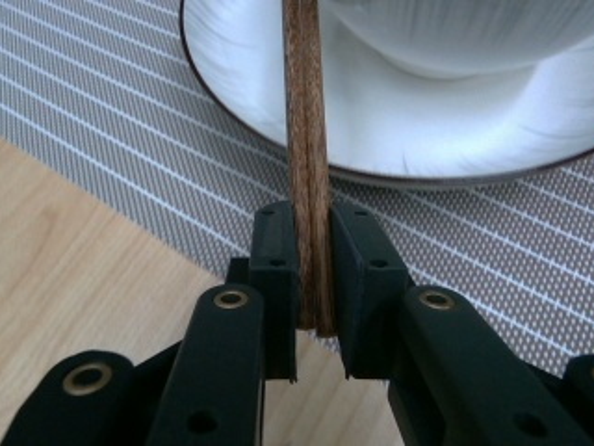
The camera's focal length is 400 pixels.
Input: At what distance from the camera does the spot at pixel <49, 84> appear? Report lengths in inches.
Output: It's 7.4 in away.
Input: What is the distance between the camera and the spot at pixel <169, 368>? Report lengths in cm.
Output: Approximately 6.6 cm.
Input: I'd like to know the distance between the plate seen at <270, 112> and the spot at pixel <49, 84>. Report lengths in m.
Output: roughly 0.115 m
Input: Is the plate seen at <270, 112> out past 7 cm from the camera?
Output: Yes
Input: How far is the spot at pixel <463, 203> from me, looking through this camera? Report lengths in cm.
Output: The camera is 14.9 cm from the spot at pixel <463, 203>.
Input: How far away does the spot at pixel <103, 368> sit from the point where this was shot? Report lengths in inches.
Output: 2.3 in from the camera.
